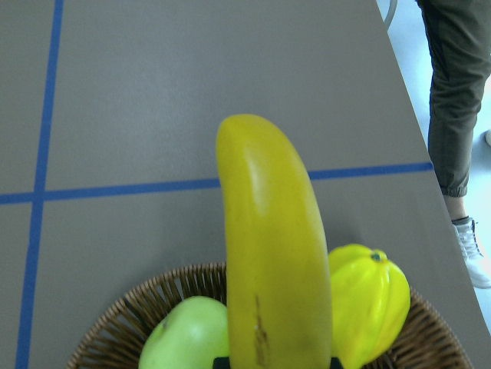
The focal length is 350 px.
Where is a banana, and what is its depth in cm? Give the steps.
Location: (278, 284)
Edge pixels: (226, 245), (325, 238)
Size in the image = sqrt((325 - 226)^2 + (245 - 238)^2) = 99 px
Real size: about 4.1 cm
Depth = focal length * real size / size in the image = 350 * 4.1 / 99 = 14.5 cm
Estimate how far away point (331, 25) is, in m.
0.427
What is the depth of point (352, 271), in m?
0.229
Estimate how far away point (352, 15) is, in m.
0.435
